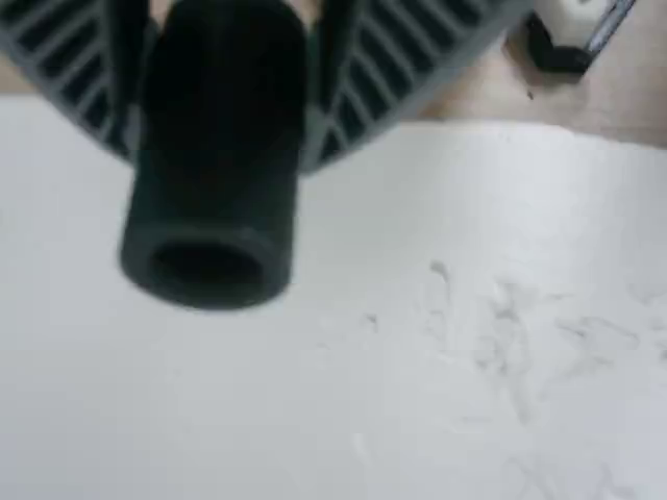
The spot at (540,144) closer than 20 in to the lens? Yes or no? Yes.
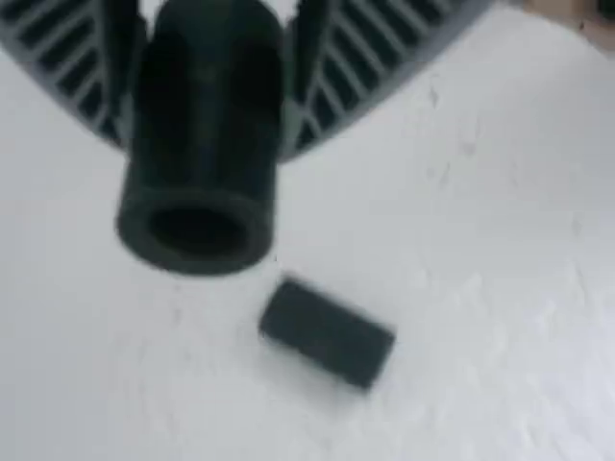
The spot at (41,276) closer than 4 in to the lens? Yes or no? No.
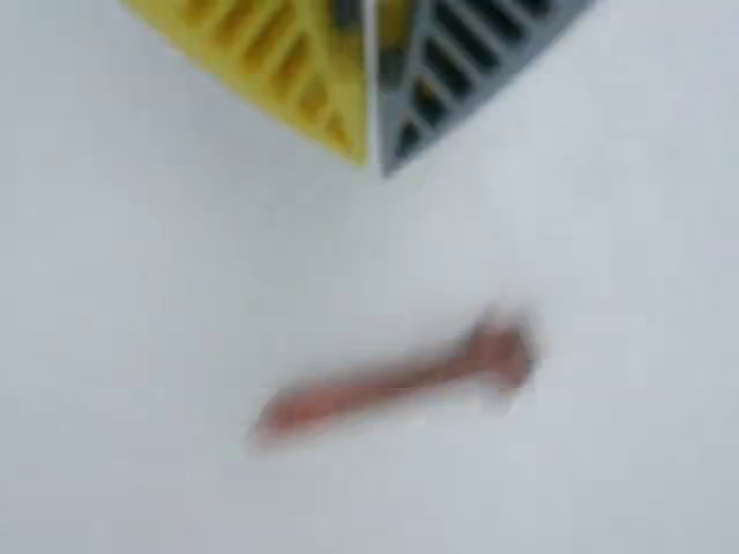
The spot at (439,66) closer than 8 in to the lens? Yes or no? Yes.
